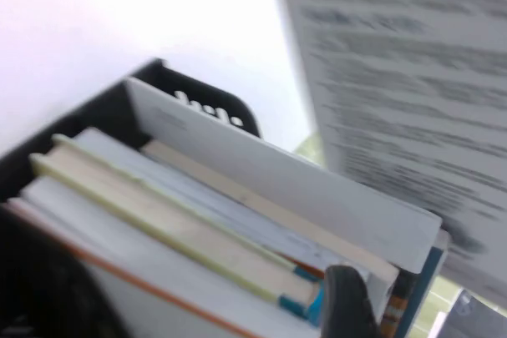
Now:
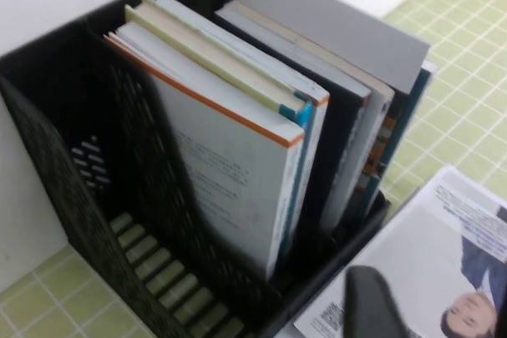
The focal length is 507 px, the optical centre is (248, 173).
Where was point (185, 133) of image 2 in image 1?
[137, 328]
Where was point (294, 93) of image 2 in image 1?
[295, 271]
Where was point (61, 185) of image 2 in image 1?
out of view
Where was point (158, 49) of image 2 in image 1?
[85, 217]
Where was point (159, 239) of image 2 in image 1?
out of view
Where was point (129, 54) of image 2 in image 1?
[42, 229]
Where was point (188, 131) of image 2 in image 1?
[141, 326]
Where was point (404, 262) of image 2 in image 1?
out of view
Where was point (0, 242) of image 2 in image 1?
out of view
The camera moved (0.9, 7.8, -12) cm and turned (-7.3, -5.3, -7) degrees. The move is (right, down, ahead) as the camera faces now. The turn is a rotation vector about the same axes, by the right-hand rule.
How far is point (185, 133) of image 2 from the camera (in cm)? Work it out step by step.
In image 1: (137, 328)
Lens distortion: small
With the camera's turn undone = (137, 328) rotated by (7.3, 5.3, 7) degrees = (174, 247)
Parallax in y = 247 - 133 = 114 px
Pixels from centre = 247 - 173 = 74 px
Depth = (focal length * move down - pixels from centre * move ahead) / parallax = (507 * 7.8 - 74 * (-12)) / 114 = (3954.6 - (-888)) / 114 = 4842.6 / 114 = 42.5 cm
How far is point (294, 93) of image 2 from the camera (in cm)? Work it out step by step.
In image 1: (295, 271)
Lens distortion: small
With the camera's turn undone = (295, 271) rotated by (7.3, 5.3, 7) degrees = (333, 214)
Parallax in y = 214 - 93 = 121 px
Pixels from centre = 214 - 173 = 41 px
Depth = (focal length * move down - pixels from centre * move ahead) / parallax = (507 * 7.8 - 41 * (-12)) / 121 = (3954.6 - (-492)) / 121 = 4446.6 / 121 = 36.7 cm
